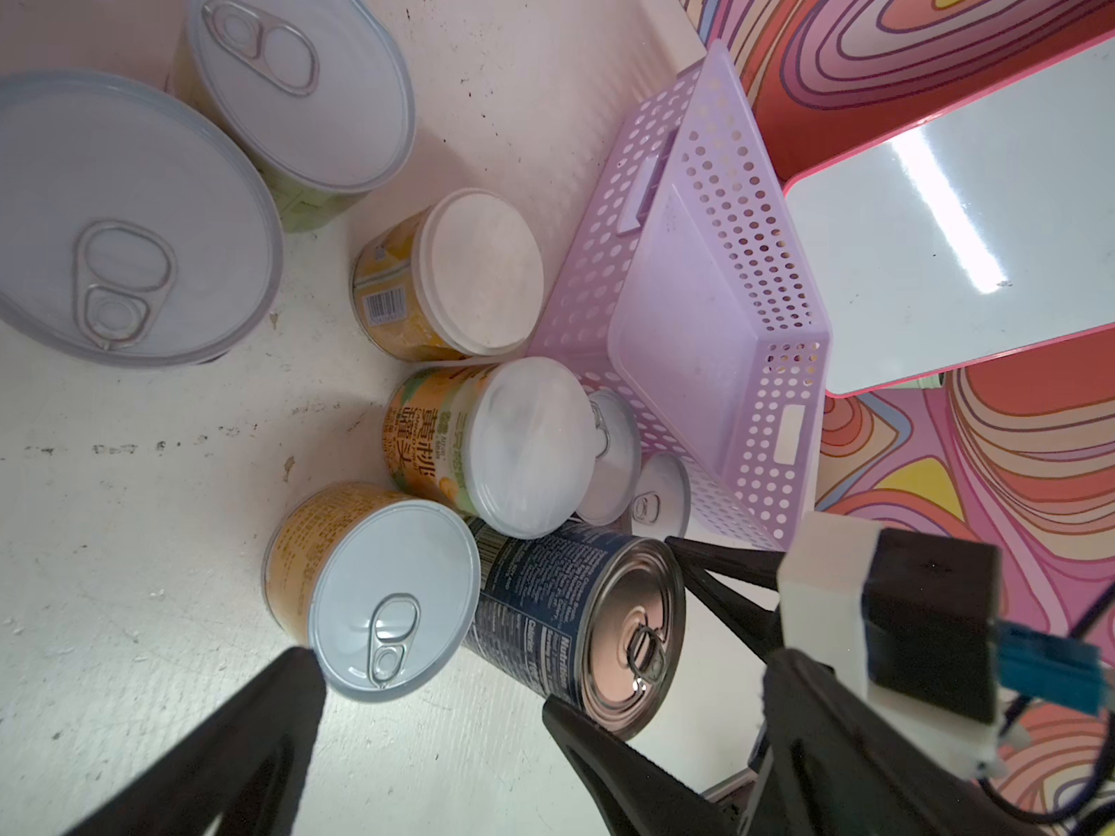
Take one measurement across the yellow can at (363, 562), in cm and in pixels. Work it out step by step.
Actual size ~ 9.0 cm
Endpoints: (308, 498), (446, 660)
Apparent size = sqrt((446 - 308)**2 + (660 - 498)**2) = 213 px
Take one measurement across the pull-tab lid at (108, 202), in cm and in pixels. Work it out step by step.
Actual size ~ 7.3 cm
Endpoints: (75, 355), (135, 82)
Apparent size = sqrt((135 - 75)**2 + (355 - 82)**2) = 280 px
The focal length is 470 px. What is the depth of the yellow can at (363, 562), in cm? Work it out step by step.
Depth = focal length * actual size / apparent size = 470 * 9.0 / 213 = 19.9 cm
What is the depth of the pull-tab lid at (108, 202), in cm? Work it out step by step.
Depth = focal length * actual size / apparent size = 470 * 7.3 / 280 = 12.3 cm
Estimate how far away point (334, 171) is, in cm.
16.9
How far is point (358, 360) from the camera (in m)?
0.236
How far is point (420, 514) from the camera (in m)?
0.195
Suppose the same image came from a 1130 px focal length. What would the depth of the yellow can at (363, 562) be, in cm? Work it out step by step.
Depth = focal length * actual size / apparent size = 1130 * 9.0 / 213 = 47.7 cm
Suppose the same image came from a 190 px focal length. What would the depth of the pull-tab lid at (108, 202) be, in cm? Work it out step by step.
Depth = focal length * actual size / apparent size = 190 * 7.3 / 280 = 5.0 cm
